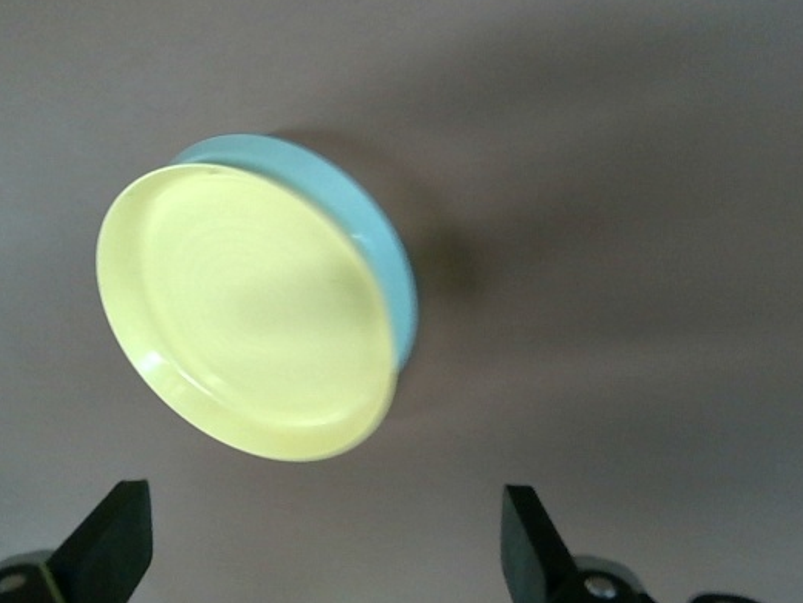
### how much further does the gripper need to advance to be level with the bright round disc at x=245, y=307
Reply in plain English.
Along the tool axis, the bright round disc at x=245, y=307 sits beyond the tool tip by 16.6cm.

### How far should the fingers shift up or down, in the wrist frame, to be in line with the bright round disc at x=245, y=307? Reply in plain English.
Aligning the fingers with the bright round disc at x=245, y=307, as seen in the wrist camera, takes a vertical move of 2.5cm up.

### Does reaching the bright round disc at x=245, y=307 mean moving the hand left or right? Reply in plain English.
Relative to my fingers, the bright round disc at x=245, y=307 is on my left.

